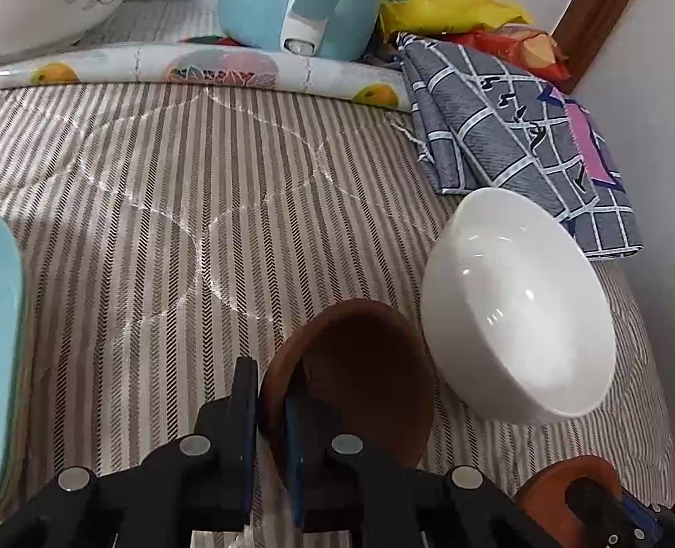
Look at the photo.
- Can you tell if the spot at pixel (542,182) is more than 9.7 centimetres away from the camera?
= yes
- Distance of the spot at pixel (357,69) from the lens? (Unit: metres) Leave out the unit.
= 0.275
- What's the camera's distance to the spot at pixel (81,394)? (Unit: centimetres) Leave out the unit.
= 12.7
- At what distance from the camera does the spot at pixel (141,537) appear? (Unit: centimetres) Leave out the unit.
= 4.5
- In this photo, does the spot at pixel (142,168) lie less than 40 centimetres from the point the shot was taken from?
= yes
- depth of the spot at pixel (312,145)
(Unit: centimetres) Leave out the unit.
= 25.2
